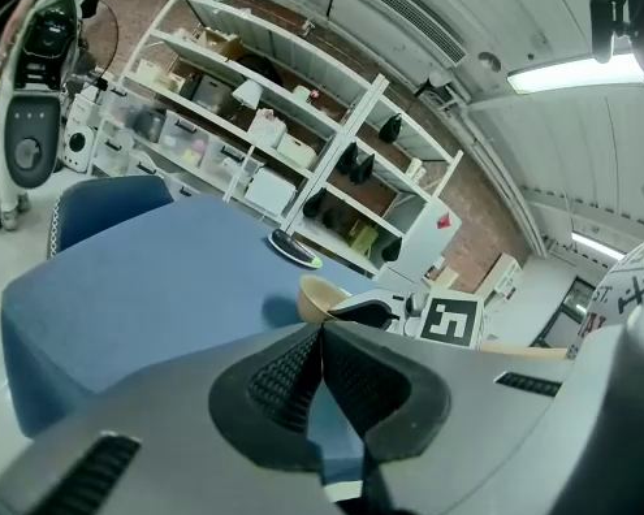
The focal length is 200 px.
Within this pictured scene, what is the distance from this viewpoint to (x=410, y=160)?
2022 millimetres

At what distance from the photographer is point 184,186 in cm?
122.4

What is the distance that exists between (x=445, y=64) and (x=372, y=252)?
2.04m

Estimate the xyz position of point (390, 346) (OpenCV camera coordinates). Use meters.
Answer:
(0.030, 0.040, 0.083)

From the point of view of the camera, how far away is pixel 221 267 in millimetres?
334

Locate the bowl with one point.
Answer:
(319,298)

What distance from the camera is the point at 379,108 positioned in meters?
1.33

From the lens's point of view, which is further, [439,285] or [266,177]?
[439,285]

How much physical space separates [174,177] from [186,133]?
1.153 ft

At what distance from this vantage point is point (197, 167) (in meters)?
1.22

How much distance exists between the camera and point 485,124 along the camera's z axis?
1723 millimetres

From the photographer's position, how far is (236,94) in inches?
40.98

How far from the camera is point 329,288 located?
378 millimetres

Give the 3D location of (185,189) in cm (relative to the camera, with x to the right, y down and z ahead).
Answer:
(-103.5, -48.7, 123.6)

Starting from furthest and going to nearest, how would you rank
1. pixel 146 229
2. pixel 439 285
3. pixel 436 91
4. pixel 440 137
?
pixel 439 285
pixel 440 137
pixel 436 91
pixel 146 229

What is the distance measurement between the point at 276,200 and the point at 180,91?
3.853 ft

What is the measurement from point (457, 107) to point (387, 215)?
59.50 inches

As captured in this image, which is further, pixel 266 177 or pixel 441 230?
pixel 441 230
